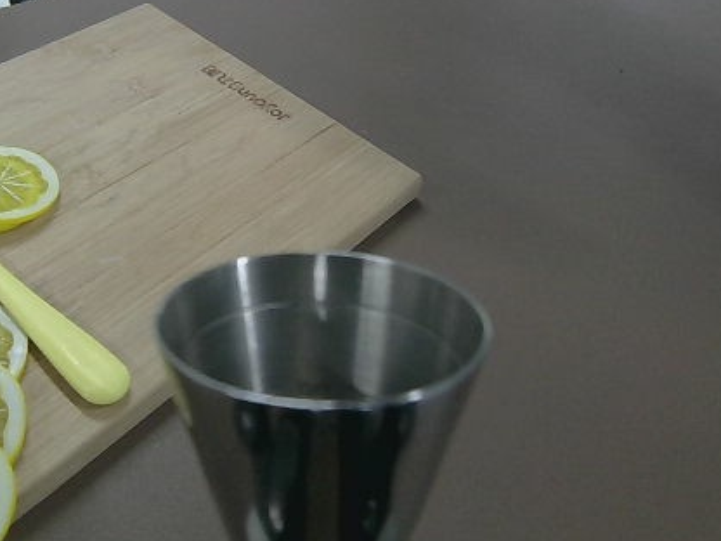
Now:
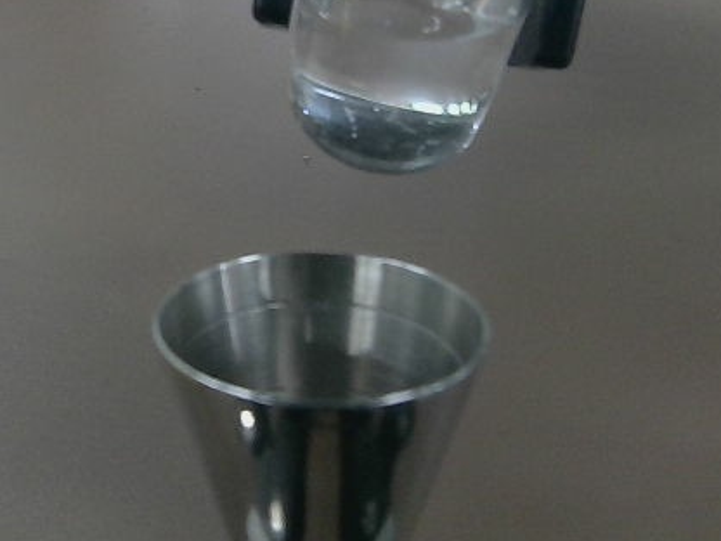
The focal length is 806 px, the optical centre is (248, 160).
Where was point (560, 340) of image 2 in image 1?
out of view
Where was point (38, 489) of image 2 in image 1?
[472, 414]
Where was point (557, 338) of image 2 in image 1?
out of view
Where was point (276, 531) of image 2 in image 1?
moved
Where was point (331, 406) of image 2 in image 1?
on the gripper
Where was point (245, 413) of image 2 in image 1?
moved
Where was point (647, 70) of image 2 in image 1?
out of view
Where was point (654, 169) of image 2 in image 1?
out of view
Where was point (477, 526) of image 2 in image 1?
out of view
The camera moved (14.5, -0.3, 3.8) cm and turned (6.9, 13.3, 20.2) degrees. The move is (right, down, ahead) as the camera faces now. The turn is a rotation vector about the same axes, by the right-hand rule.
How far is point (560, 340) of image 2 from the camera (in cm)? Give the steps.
Same point in image 1: out of view, so can't triangulate
Depth ≈ 38.6 cm
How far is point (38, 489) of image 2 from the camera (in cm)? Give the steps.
Same point in image 1: (472, 414)
Lens distortion: small
Without the rotation = (472, 414) rotated by (-6.9, -13.3, -20.2) degrees = (377, 447)
Parallax in x = 377 - 38 = 339 px
Pixels from centre = 377 - 248 = 129 px
Depth = (focal length × move right - pixels from centre × move ahead) / parallax = (806 × 14.5 - 129 × 3.8) / 339 = (11687 - 490.2) / 339 = 11196.8 / 339 = 33.0 cm
